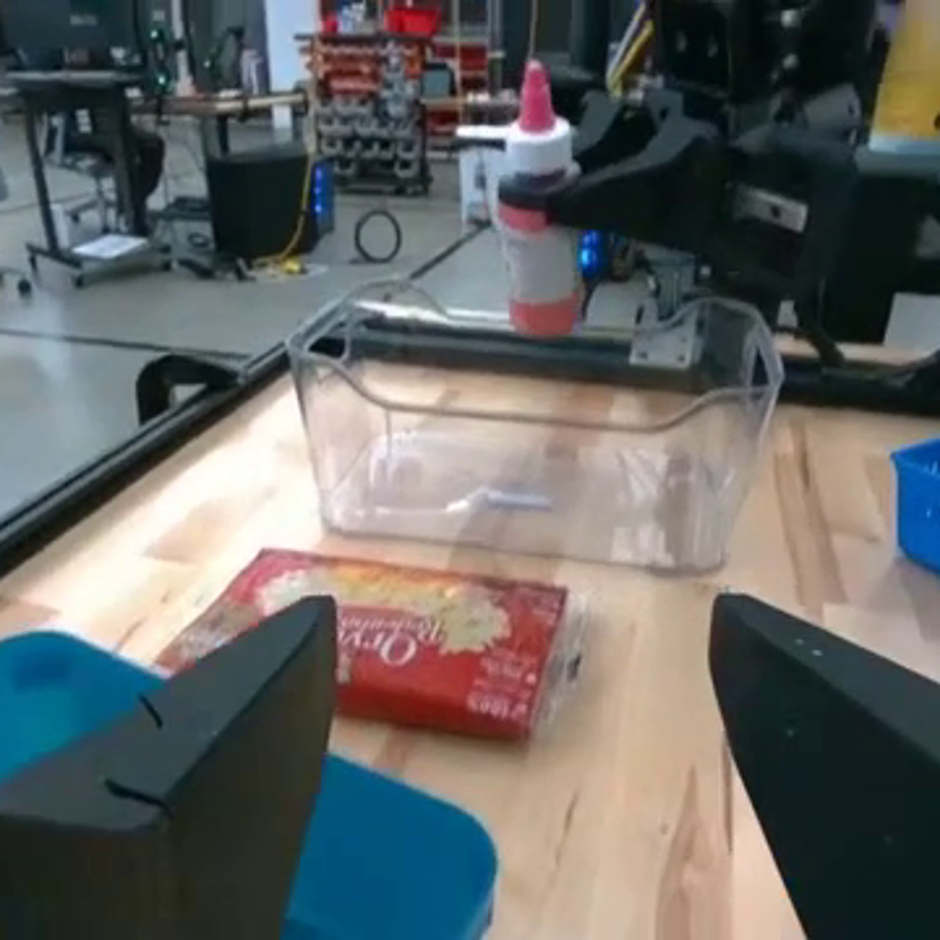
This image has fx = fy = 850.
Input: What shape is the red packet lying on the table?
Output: Rectangular and fairly flat
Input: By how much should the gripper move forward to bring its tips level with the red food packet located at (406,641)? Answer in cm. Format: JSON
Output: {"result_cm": 21.3}
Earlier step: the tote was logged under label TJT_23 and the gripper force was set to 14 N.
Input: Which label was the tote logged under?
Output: TJT_23
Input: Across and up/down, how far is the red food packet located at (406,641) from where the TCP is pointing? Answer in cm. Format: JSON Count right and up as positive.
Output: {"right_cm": -3.1, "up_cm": -12.9}
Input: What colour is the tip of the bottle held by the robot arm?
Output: The tip of the bottle is pinkish red.
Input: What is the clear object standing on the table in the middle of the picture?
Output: A clear plastic bin
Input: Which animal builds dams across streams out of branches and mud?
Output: A beaver
